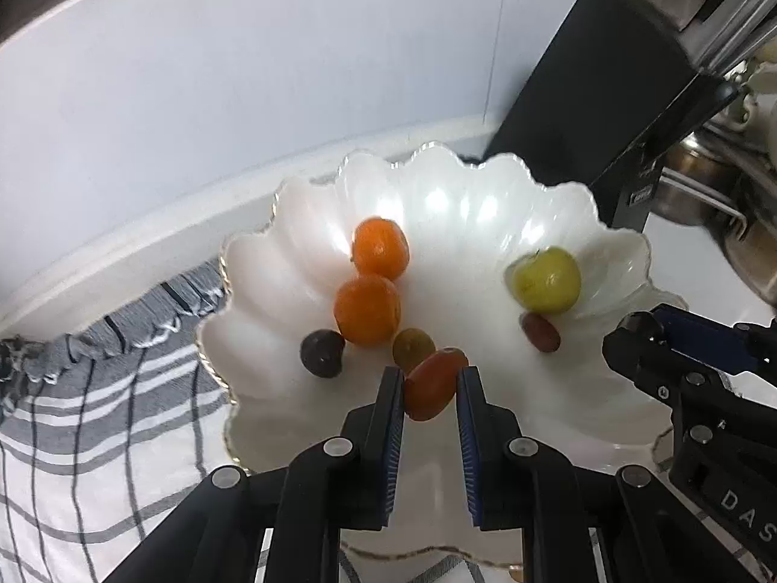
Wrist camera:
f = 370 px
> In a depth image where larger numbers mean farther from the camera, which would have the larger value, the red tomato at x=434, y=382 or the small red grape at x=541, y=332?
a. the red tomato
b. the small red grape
b
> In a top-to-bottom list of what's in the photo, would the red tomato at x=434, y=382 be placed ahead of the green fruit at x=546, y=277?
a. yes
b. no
b
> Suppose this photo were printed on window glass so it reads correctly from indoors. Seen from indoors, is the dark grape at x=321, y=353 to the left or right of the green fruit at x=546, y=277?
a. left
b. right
a
